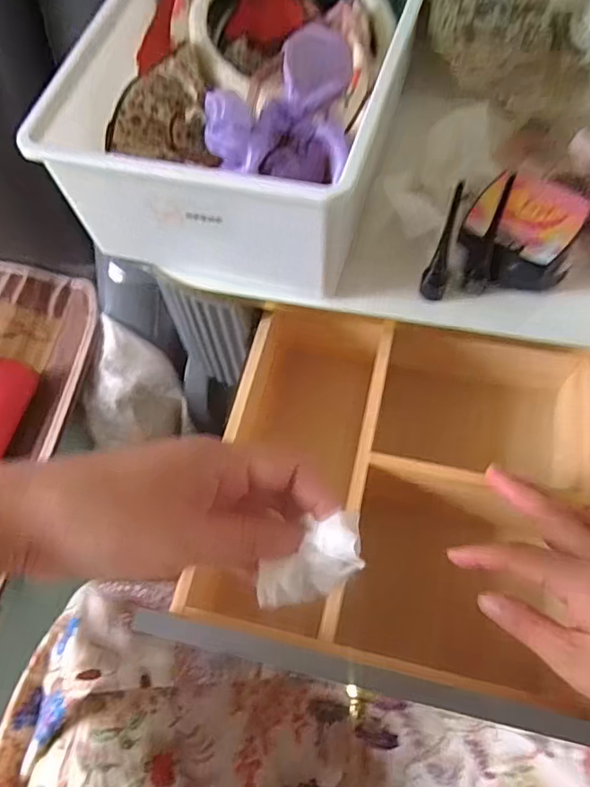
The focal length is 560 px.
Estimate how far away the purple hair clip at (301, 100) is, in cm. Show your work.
Endpoints: (313, 22), (313, 184)
Actual size ≈ 10.0 cm
Size in the image = 184 − 22 = 162 px
Depth = focal length × actual size / size in the image = 560 × 10.0 / 162 = 34.6 cm
